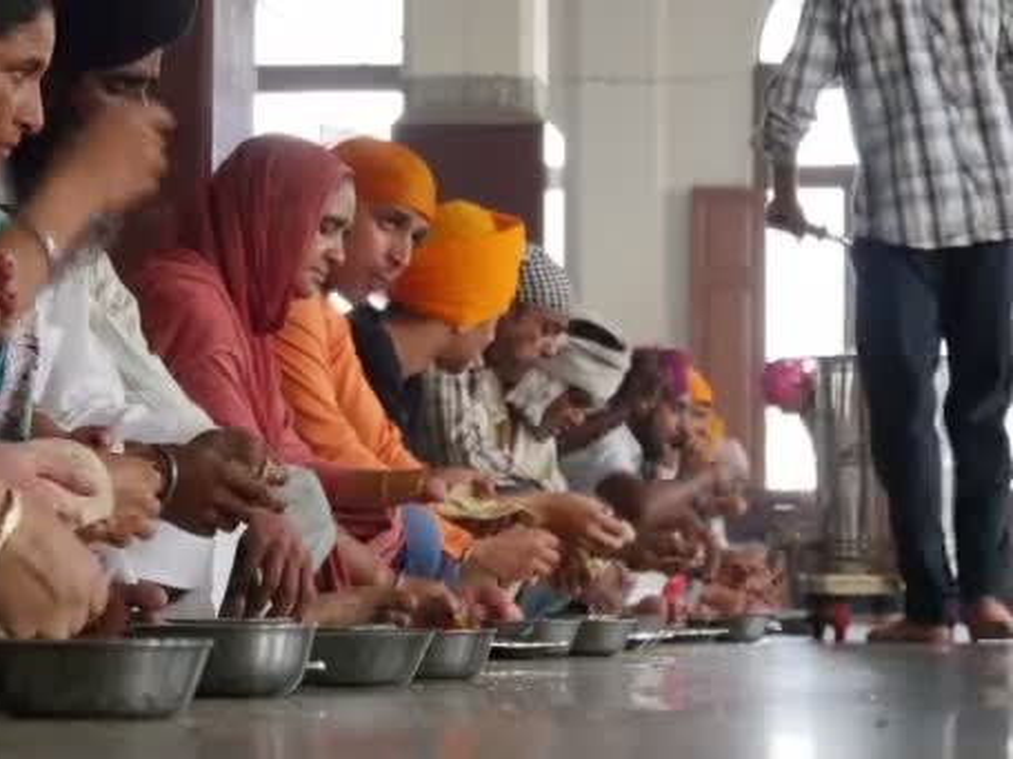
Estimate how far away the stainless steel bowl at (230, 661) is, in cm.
237.7
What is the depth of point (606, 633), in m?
4.203
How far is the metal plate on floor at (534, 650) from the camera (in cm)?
382.6
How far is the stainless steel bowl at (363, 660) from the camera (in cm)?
263.3
